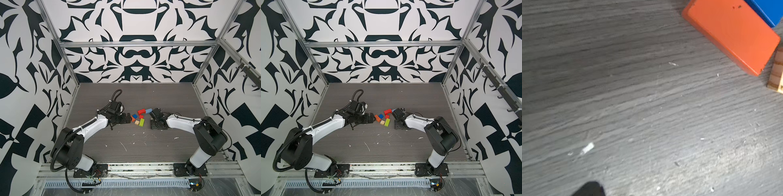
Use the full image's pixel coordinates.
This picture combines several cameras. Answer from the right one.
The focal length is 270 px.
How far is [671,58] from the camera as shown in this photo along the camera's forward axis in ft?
0.538

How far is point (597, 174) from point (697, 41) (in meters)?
0.089

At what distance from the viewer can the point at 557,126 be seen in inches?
6.37

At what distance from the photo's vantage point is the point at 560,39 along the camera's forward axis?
0.503ft

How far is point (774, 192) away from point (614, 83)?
0.448 feet

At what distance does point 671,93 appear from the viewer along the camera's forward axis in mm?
168

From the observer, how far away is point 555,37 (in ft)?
0.501

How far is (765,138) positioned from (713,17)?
93mm

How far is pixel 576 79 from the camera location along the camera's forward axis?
0.519 ft

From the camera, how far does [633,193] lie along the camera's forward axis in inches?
6.94

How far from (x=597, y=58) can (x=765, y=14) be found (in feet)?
0.335

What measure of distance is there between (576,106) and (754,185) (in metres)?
0.127

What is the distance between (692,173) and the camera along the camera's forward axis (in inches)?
7.11

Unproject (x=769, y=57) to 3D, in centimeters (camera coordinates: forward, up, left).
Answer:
(15.9, 2.3, -7.4)

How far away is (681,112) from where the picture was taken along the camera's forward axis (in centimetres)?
17.1

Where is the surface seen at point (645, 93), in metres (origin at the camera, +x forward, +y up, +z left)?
(0.166, 0.003, 0.003)

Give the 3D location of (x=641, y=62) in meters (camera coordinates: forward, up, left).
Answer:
(0.162, 0.020, 0.005)
